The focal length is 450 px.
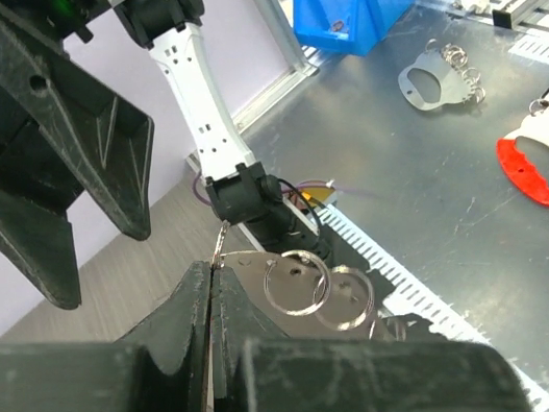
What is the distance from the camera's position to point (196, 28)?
0.558 m

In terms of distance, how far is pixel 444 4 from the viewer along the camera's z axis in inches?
32.70

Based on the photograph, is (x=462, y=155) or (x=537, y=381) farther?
(x=462, y=155)

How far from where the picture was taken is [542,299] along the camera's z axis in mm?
489

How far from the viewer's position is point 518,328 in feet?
1.580

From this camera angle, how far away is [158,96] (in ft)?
2.629

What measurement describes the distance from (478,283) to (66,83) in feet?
1.565

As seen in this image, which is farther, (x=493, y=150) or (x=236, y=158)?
(x=493, y=150)

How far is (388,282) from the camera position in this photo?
570mm

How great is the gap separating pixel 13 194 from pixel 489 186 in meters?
0.541

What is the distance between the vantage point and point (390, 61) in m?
0.809

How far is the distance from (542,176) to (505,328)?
19.0 cm

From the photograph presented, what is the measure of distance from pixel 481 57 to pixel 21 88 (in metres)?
0.697

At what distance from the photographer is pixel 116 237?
0.874 metres

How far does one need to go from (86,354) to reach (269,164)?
76.2 centimetres

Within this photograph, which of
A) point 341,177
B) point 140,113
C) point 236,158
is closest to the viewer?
point 140,113

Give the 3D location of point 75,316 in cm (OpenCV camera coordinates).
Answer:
(-36.9, 20.5, 78.8)

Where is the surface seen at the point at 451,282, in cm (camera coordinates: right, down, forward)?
(19.8, 8.7, 53.7)

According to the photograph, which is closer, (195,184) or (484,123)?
(484,123)

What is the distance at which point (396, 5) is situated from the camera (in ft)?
2.757

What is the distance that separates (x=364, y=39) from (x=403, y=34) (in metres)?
0.070

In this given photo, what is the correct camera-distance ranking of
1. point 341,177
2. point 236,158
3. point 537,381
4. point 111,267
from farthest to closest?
point 111,267 > point 341,177 > point 236,158 > point 537,381

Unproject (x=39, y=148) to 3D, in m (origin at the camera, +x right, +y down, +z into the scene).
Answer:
(-0.125, -0.031, 0.226)
